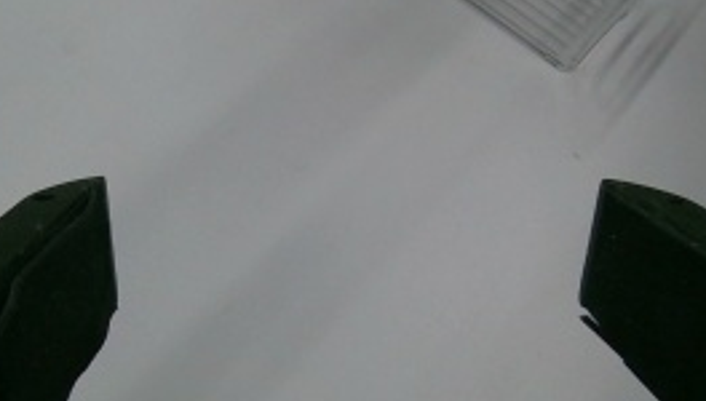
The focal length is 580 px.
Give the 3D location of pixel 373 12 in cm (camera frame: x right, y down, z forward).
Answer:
(1.1, -10.9, 34.0)

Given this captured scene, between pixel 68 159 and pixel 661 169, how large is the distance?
312 mm

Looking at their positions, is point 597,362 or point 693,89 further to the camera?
point 693,89

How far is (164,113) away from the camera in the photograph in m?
0.289

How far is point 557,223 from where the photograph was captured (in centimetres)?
30.5

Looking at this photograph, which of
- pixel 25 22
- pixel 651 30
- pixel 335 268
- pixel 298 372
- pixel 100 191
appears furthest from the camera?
pixel 651 30

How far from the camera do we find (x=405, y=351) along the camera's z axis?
0.864ft

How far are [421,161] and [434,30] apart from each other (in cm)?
8.7

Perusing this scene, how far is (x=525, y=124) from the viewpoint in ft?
1.070

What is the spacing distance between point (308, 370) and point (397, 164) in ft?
0.371

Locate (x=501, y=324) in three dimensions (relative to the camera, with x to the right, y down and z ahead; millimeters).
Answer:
(69, 59, 277)

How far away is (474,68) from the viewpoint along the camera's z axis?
1.103ft

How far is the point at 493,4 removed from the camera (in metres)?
0.356

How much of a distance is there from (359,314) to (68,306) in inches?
7.73

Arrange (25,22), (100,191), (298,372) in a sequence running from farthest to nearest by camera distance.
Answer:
(25,22) > (298,372) > (100,191)

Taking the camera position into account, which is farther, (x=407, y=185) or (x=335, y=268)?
(x=407, y=185)

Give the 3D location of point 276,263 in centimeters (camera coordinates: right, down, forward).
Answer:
(-3.6, 2.9, 26.9)

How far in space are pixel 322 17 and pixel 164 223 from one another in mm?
150

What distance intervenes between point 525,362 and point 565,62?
0.580ft

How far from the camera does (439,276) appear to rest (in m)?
0.281

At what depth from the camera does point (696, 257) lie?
79mm

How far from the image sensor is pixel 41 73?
28.6 centimetres
